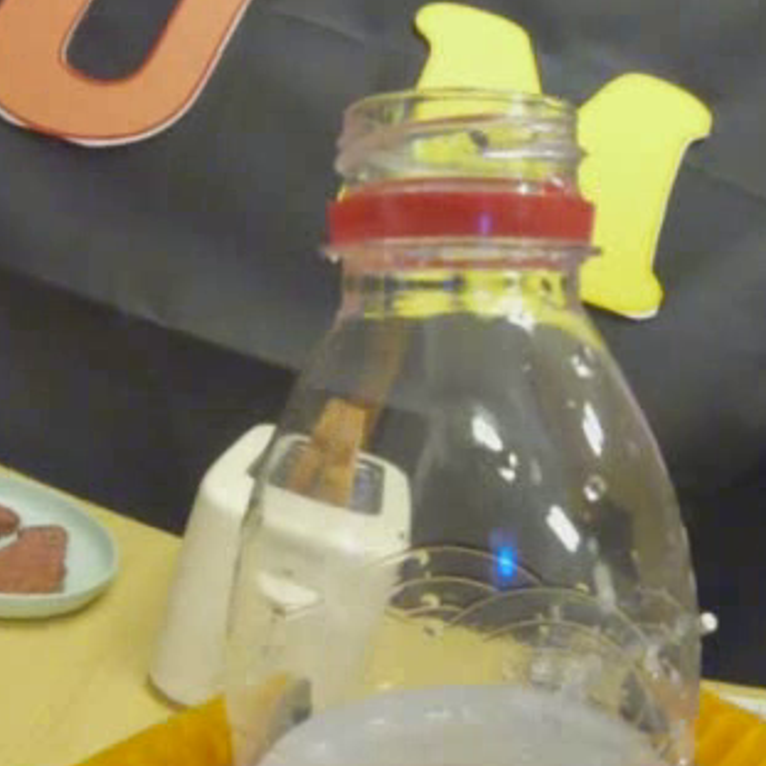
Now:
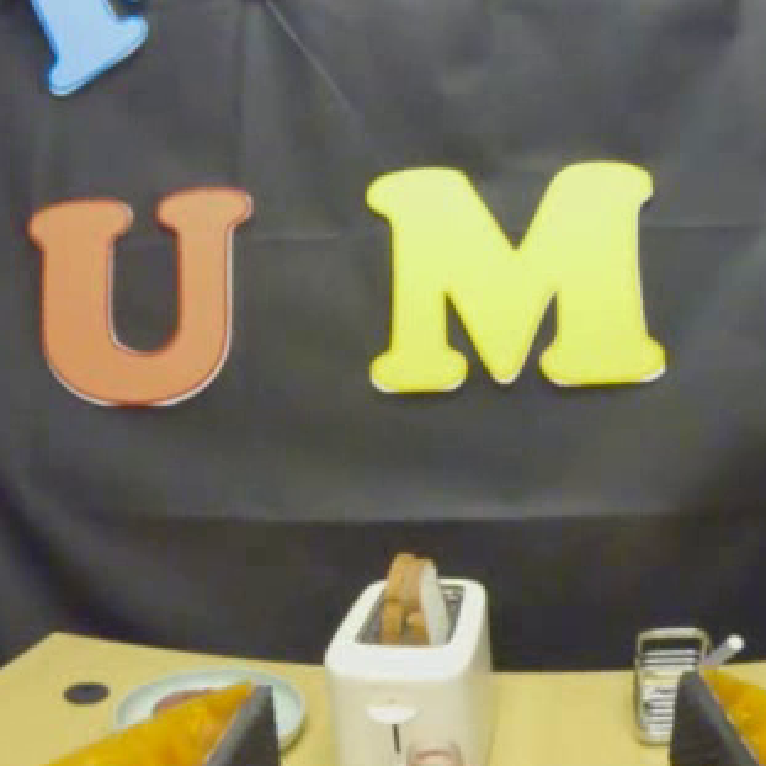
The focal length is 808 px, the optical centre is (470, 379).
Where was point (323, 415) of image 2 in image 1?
[264, 219]
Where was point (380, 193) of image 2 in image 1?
[433, 17]
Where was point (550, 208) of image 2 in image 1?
[601, 104]
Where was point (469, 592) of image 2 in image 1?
[388, 473]
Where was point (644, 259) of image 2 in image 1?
[675, 194]
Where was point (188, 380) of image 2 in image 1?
[125, 126]
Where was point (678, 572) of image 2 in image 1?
hidden
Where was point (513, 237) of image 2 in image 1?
[553, 115]
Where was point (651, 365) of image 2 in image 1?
[644, 303]
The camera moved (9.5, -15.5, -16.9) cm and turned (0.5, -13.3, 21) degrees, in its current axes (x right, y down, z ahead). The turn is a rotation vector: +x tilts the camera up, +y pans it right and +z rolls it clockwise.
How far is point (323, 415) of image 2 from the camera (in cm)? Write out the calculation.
Match in image 1: (264, 219)
Lens distortion: too large to triangulate
Depth by eye ≈ 95.1 cm
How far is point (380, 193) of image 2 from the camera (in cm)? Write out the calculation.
Match in image 1: (433, 17)
Lens distortion: too large to triangulate
Depth by eye ≈ 94.1 cm
